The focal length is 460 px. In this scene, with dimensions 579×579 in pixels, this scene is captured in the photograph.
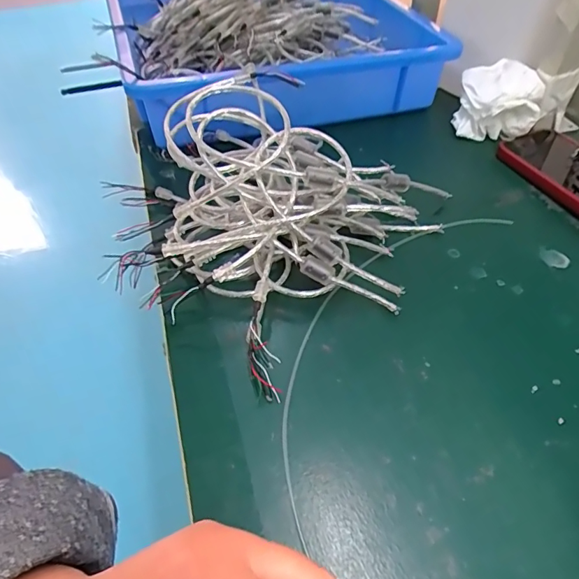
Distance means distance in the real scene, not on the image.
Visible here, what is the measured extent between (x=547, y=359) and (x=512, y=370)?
0.030m

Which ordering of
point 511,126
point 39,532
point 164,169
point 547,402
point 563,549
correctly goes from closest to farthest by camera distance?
point 39,532, point 563,549, point 547,402, point 164,169, point 511,126

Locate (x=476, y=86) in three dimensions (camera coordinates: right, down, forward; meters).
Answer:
(0.207, -0.225, 0.507)

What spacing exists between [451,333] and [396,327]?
0.043m

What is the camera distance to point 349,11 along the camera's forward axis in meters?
0.591

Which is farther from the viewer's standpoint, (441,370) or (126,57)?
(126,57)

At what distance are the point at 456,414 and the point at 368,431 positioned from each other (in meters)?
0.063

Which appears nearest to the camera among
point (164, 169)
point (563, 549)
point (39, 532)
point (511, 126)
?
point (39, 532)

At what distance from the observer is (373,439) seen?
1.002 ft

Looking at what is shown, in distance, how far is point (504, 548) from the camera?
262 millimetres

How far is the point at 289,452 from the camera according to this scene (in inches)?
11.58

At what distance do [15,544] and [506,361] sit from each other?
12.50 inches

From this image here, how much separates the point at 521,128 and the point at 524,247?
0.591 feet

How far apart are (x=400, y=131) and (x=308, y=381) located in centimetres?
36.1

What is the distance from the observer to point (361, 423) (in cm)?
31.3

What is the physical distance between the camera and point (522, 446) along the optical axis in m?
0.300

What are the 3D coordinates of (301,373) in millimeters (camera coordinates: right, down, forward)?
(8, 61, 332)

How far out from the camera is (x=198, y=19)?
21.61 inches

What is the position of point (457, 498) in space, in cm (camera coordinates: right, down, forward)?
(10.3, 12.8, 28.0)

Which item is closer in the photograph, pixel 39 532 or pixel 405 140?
pixel 39 532

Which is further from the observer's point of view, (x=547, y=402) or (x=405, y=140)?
(x=405, y=140)

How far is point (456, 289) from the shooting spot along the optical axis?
385mm

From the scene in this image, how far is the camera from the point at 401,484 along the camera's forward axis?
0.938ft
